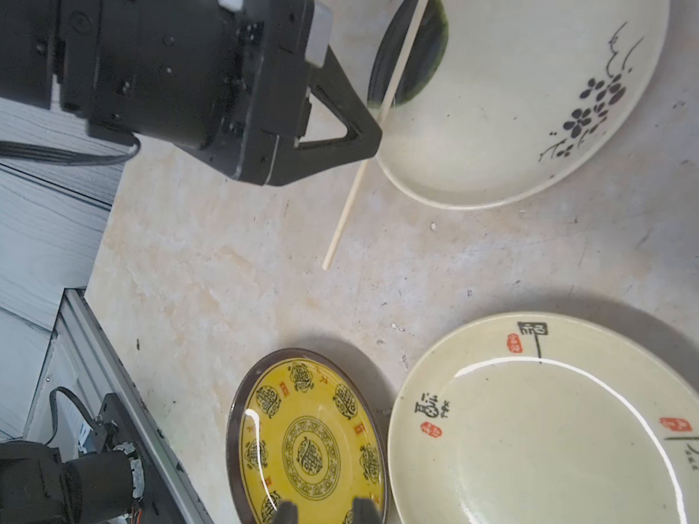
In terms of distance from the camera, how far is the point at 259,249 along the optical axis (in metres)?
0.337

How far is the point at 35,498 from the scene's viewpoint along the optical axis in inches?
12.01

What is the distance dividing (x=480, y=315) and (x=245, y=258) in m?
0.208

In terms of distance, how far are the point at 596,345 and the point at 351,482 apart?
167 mm

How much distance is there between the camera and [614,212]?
198 mm

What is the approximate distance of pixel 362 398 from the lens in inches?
9.53

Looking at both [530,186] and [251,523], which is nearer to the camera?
[530,186]

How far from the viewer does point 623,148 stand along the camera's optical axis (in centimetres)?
20.0

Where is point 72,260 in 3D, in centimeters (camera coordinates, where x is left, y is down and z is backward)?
(39.8, 0.0, -53.5)

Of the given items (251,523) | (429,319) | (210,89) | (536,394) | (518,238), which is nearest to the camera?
(210,89)

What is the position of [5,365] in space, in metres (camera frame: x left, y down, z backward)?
(0.503, 0.141, -0.532)

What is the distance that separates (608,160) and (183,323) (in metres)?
0.367

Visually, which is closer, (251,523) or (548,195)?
(548,195)

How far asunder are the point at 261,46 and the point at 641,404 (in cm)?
20.8

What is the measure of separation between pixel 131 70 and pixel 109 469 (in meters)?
0.381

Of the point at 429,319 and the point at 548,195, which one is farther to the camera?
the point at 429,319

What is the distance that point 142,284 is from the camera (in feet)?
1.453

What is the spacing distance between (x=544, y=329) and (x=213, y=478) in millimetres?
303

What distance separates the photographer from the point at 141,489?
1.217ft

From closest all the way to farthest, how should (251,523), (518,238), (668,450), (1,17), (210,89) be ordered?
(1,17) → (210,89) → (668,450) → (518,238) → (251,523)

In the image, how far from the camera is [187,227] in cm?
40.4

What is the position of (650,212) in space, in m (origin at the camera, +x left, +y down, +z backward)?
(-0.139, -0.021, -0.190)

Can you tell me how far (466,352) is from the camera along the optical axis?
217mm
